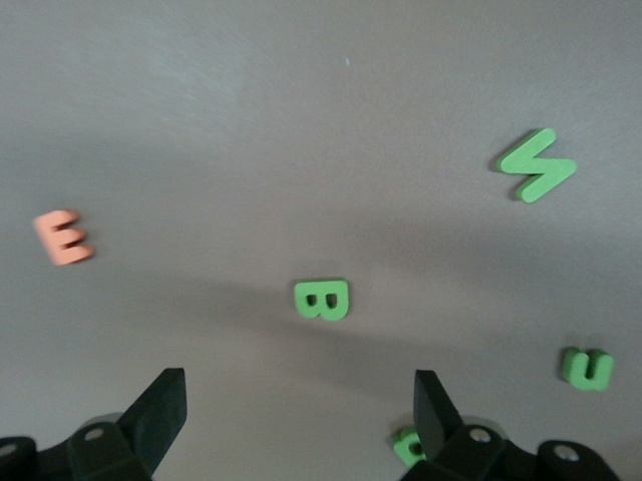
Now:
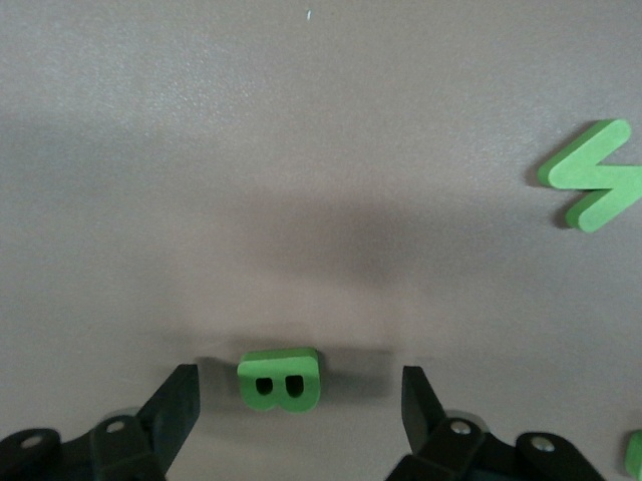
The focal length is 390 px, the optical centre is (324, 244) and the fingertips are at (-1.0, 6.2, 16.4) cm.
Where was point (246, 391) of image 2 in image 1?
[299, 302]
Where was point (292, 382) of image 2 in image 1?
[330, 298]
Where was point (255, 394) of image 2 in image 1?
[305, 305]
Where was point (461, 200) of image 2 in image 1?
[444, 181]
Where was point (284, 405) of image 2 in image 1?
[324, 314]
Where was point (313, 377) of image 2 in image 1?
[344, 295]
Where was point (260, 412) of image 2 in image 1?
[308, 318]
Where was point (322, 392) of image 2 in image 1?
[350, 307]
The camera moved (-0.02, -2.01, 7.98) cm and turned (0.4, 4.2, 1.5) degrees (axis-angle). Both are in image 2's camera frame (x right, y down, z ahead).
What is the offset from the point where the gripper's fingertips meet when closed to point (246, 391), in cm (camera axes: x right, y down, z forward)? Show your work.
Match in image 1: (299, 302)
Lens distortion: small
Corrected for the turn = (299, 302) rotated by (-0.4, -4.2, -1.5) degrees = (272, 306)
Shift in y = 306 − 391 = -85 px
Pixels from centre = 306 − 244 = 62 px
Depth = (focal length × move down − pixels from centre × move ahead) / shift = (390 × (-2.01) − 62 × 7.98) / (-85) = (-783.9 − 494.76) / (-85) = -1278.66 / (-85) = 15.0 cm
Right of the camera = (x − centre x) × depth / focal length = (246 − 324) × 15.0 / 390 = -3.0 cm
Down from the camera = (y − centre y) × depth / focal length = (391 − 244) × 15.0 / 390 = 5.7 cm
From the fingertips = (right, down, depth) − fingertips = (-3.0, 5.7, 15.0) − (-1.0, 6.2, 16.4) = (-2.0, -0.5, -1.4) cm
Between the fingers? yes
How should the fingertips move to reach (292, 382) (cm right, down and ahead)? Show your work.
Match in image 1: (330, 298)
Lens distortion: small
Corrected for the turn = (330, 298) rotated by (-0.4, -4.2, -1.5) degrees = (303, 301)
Shift in y = 301 − 382 = -81 px
Pixels from centre = 301 − 244 = 57 px
Depth = (focal length × move down − pixels from centre × move ahead) / shift = (390 × (-2.01) − 57 × 7.98) / (-81) = (-783.9 − 454.86) / (-81) = -1238.76 / (-81) = 15.3 cm
Right of the camera = (x − centre x) × depth / focal length = (292 − 324) × 15.3 / 390 = -1.3 cm
Down from the camera = (y − centre y) × depth / focal length = (382 − 244) × 15.3 / 390 = 5.4 cm
From the fingertips = (right, down, depth) − fingertips = (-1.3, 5.4, 15.3) − (-1.0, 6.2, 16.4) = (-0.3, -0.8, -1.1) cm
Between the fingers? yes
